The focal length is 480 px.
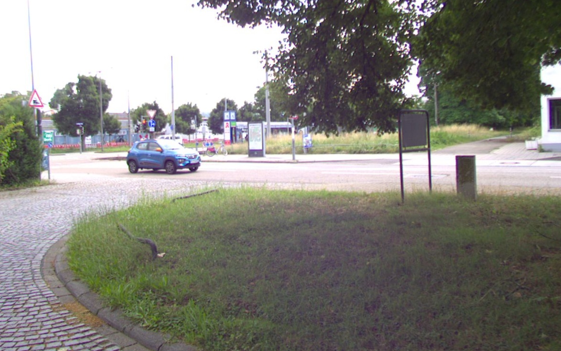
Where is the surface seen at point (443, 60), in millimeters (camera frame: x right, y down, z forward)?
(2742, -1904, 8313)

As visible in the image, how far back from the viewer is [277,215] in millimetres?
9039

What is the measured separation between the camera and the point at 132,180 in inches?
822

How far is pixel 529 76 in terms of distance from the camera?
25.8 ft

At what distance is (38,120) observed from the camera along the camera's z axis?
17.0 m

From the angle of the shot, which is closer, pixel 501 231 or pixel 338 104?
pixel 501 231

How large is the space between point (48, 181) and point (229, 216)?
1508cm

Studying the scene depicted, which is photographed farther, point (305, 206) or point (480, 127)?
point (480, 127)

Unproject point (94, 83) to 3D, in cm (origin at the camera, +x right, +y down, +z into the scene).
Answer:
(-2934, -1398, 7122)

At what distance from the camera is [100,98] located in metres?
70.8

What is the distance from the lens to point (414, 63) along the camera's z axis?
362 inches

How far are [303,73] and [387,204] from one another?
9.80ft

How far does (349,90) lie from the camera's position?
9732 millimetres

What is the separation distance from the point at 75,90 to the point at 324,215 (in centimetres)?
6806

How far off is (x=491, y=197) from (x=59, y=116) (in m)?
59.6

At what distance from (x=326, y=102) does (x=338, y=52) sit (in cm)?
87

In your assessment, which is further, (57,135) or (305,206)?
(57,135)

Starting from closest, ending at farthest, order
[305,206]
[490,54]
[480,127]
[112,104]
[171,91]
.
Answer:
[490,54]
[305,206]
[171,91]
[112,104]
[480,127]

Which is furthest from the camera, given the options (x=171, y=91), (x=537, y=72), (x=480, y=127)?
(x=480, y=127)

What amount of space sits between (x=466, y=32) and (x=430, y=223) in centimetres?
336

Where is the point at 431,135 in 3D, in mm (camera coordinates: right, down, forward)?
(2870, -759, 9533)

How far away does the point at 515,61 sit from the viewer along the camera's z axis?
8297mm

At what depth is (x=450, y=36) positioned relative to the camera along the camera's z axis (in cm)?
815
